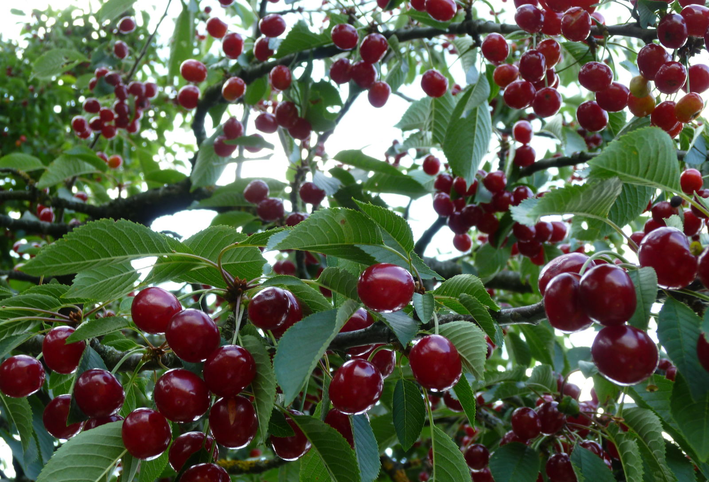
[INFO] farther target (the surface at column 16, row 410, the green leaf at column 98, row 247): The surface at column 16, row 410
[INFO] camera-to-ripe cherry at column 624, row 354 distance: 25 centimetres
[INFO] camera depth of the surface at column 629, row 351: 25 centimetres
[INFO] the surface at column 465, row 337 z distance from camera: 28 centimetres
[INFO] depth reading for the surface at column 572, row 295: 26 centimetres
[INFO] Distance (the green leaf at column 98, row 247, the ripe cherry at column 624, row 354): 19 centimetres
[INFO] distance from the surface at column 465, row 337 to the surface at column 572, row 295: 4 centimetres
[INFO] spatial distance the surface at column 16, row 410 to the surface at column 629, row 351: 27 centimetres
